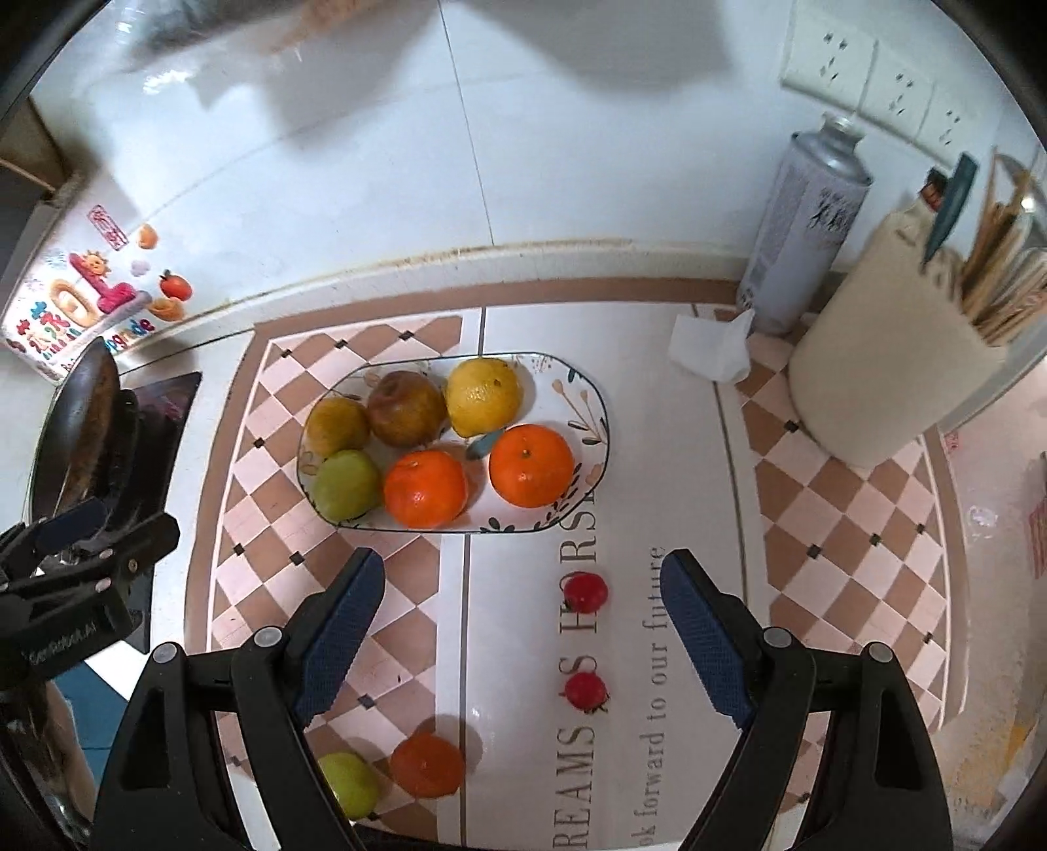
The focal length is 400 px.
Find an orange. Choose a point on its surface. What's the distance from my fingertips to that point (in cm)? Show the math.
Where the fingertips would meet: pixel (524, 556), depth ≈ 12.9 cm
Orange: pixel (532, 462), depth ≈ 28.1 cm
Ahead = object depth - fingertip depth = 28.1 - 12.9 = 15.2 cm
Right of the fingertips ≈ 0.7 cm
Down from the fingertips ≈ -2.5 cm
Straight-line distance = √(ahead² + right² + down²) = √(15.2² + 0.7² + (-2.5)²) = 15.4 cm
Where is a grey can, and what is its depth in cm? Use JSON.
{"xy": [769, 288], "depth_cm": 31.9}
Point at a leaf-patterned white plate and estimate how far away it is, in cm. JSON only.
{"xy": [561, 400], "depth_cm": 34.5}
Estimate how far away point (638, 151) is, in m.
0.275
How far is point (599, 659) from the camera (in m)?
0.271
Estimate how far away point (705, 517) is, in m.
0.305
